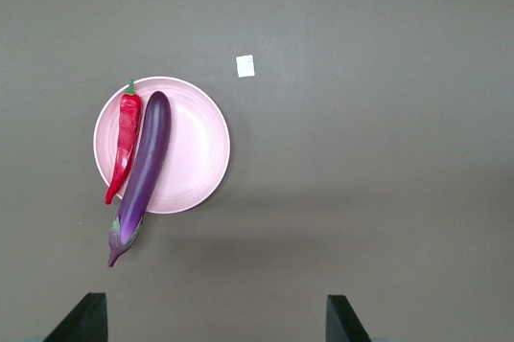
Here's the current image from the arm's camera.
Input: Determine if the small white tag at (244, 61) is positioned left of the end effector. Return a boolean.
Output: False
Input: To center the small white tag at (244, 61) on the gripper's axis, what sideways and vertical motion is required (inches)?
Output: Right 0.5 in, then up 6.9 in.
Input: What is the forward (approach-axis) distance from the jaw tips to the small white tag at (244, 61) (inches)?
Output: 15.5 in.
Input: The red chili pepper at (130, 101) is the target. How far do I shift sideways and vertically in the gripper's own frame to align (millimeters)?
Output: Left 144 mm, then up 116 mm.
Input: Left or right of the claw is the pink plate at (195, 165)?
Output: Left.
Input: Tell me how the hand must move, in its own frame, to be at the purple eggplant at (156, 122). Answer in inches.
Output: Left 4.1 in, then up 3.4 in, then forward 13.6 in.
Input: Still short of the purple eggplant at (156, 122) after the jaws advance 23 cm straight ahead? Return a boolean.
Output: True
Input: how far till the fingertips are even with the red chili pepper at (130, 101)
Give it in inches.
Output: 14.3 in.
